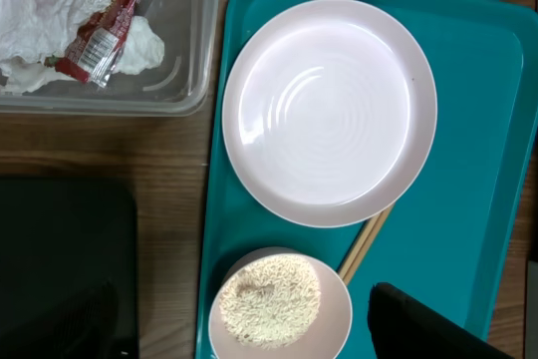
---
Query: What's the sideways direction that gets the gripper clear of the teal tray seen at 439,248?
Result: Left
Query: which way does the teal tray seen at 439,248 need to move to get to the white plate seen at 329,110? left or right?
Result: Left
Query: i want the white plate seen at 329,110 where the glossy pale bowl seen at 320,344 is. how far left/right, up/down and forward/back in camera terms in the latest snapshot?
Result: 0.6 cm to the left; 20.7 cm down; 0.6 cm forward
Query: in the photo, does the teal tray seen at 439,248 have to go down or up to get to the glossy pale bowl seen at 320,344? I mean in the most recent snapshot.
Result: Down
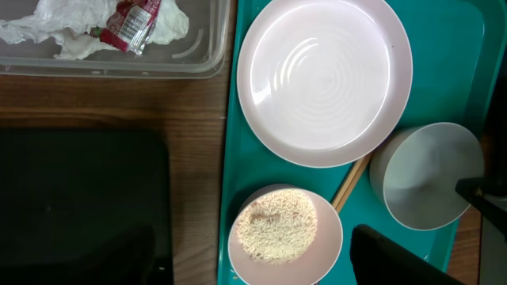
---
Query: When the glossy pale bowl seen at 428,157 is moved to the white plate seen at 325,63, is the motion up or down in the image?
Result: Up
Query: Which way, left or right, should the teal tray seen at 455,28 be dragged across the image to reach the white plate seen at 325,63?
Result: Left
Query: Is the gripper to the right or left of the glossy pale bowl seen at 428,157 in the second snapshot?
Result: Left
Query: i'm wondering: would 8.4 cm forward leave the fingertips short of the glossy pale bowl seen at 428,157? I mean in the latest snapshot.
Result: Yes
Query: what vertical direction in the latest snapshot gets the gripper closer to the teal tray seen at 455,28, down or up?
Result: Up
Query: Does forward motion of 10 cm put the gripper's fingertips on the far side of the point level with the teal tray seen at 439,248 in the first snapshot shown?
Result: No
